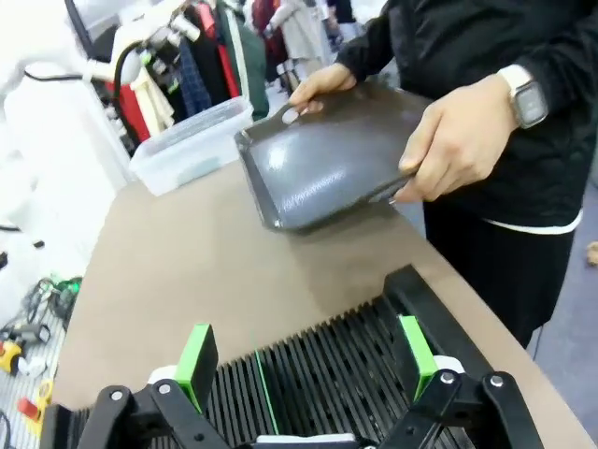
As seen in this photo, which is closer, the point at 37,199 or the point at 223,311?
the point at 223,311

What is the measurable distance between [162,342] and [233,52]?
1.63m

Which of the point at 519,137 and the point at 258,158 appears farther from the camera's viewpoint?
the point at 258,158

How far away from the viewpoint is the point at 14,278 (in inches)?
41.57

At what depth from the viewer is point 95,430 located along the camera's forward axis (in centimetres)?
7.1

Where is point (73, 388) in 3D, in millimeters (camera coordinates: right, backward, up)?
(-331, -378, -230)

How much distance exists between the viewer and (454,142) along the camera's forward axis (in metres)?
0.28

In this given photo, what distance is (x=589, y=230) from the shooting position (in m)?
1.26

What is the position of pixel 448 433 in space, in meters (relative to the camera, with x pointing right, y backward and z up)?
(0.115, -0.209, -0.155)

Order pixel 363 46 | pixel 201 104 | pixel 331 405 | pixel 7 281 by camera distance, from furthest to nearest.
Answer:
pixel 201 104 → pixel 7 281 → pixel 363 46 → pixel 331 405

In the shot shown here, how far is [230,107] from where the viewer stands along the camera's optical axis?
847 millimetres

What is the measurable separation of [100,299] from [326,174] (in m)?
0.46

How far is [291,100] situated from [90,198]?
1700 mm

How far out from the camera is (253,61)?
1.69 metres

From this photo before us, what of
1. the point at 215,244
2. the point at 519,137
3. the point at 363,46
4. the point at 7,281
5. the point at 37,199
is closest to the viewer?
the point at 519,137

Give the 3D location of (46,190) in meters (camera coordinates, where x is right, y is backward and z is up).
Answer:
(-1.498, -1.598, 0.242)

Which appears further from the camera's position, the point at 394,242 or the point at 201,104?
the point at 201,104

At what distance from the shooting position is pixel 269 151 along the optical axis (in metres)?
0.57

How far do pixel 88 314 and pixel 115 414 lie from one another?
1.792 ft

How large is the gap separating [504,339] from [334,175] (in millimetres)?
280

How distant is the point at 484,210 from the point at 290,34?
297.5cm

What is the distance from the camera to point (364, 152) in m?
0.44

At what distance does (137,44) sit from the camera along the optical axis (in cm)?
68.7
